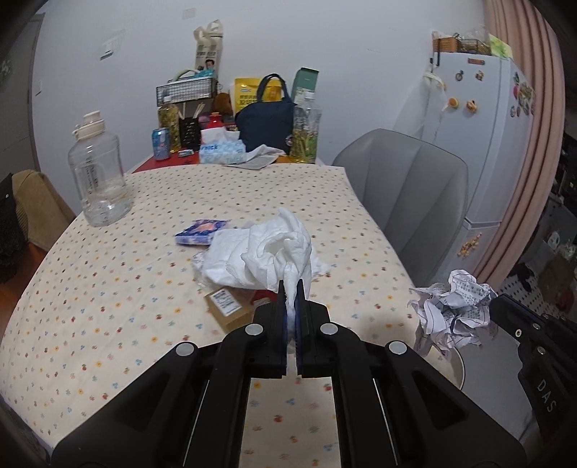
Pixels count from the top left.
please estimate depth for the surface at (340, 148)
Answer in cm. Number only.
112.2
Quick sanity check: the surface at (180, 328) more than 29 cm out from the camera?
no
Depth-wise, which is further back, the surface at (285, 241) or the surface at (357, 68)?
surface at (357, 68)
